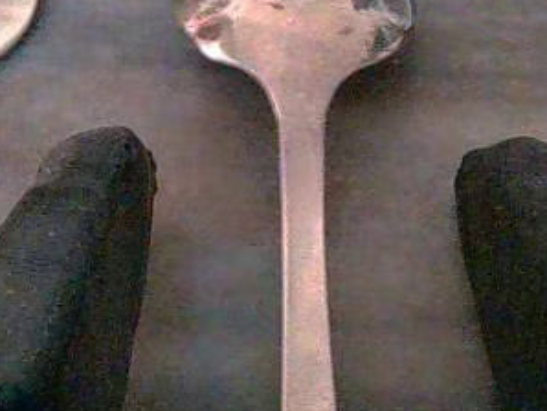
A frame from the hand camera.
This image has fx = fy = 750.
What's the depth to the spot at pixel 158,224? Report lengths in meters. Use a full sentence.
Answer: Relative to the camera, the spot at pixel 158,224 sits at a depth of 0.108 meters.
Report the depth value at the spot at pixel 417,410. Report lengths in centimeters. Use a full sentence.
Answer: The estimated depth of the spot at pixel 417,410 from the camera is 8.9 centimeters.
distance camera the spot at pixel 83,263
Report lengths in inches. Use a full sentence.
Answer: The estimated depth of the spot at pixel 83,263 from the camera is 2.7 inches.
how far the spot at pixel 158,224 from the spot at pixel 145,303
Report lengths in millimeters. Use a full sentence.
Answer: The 3D distance between the spot at pixel 158,224 and the spot at pixel 145,303 comes to 15 millimeters.
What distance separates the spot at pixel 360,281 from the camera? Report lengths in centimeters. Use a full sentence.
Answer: Along the camera's viewing axis, the spot at pixel 360,281 is 9.7 centimeters out.
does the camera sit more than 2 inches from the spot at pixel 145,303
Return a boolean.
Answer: true
